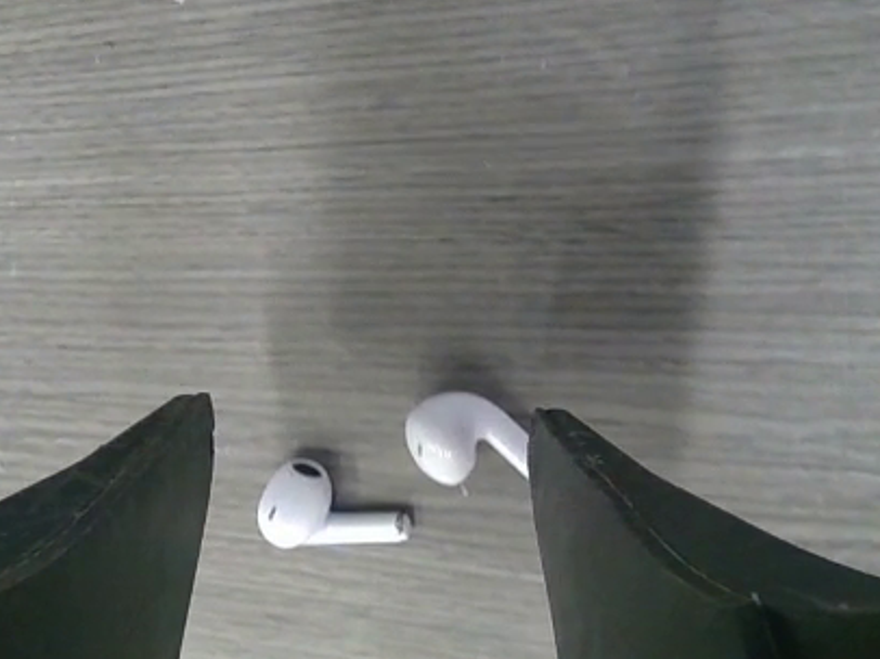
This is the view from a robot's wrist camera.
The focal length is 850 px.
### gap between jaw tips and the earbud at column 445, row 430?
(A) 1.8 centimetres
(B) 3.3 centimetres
A

